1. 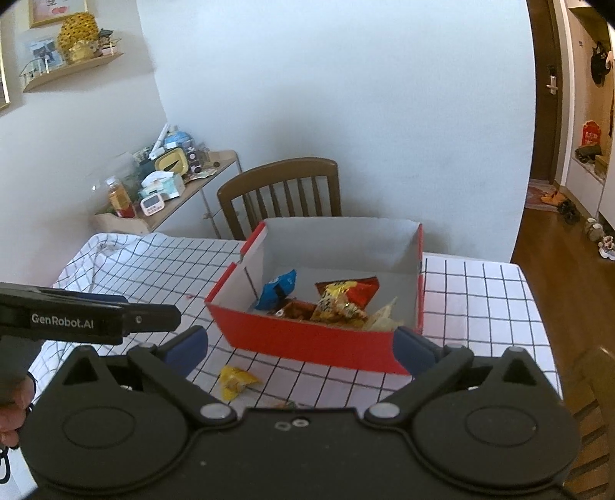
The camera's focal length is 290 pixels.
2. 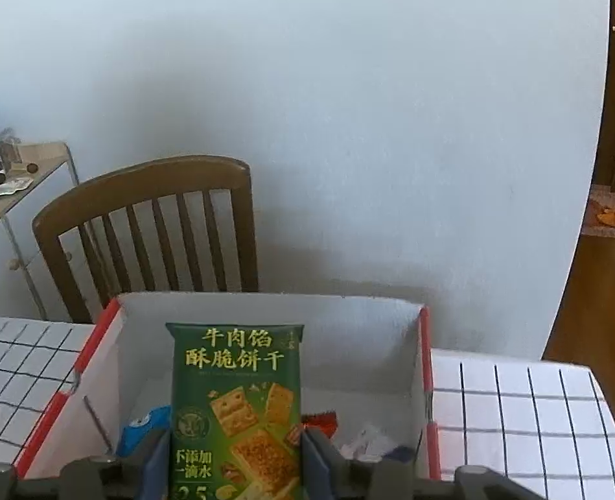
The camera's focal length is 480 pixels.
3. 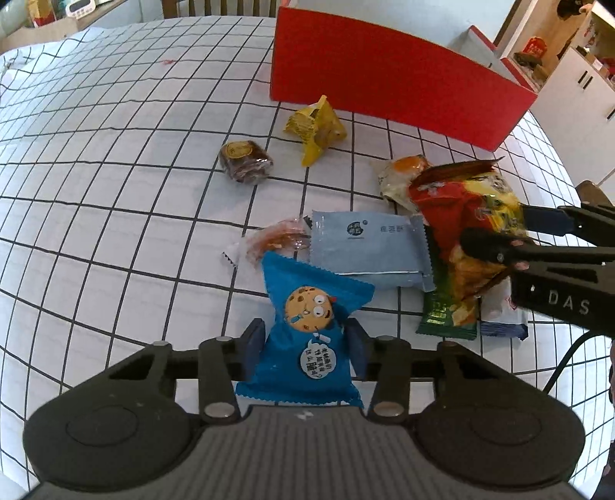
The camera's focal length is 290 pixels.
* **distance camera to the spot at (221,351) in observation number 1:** 44 cm
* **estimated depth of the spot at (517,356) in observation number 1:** 7 cm
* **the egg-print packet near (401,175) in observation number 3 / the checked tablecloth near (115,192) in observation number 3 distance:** 23 cm
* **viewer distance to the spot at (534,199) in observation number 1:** 187 cm
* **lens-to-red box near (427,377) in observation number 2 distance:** 33 cm
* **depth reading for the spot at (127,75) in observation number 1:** 90 cm
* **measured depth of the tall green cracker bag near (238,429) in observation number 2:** 14 cm
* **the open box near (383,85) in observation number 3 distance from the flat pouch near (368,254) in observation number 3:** 17 cm
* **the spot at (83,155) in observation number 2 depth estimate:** 113 cm
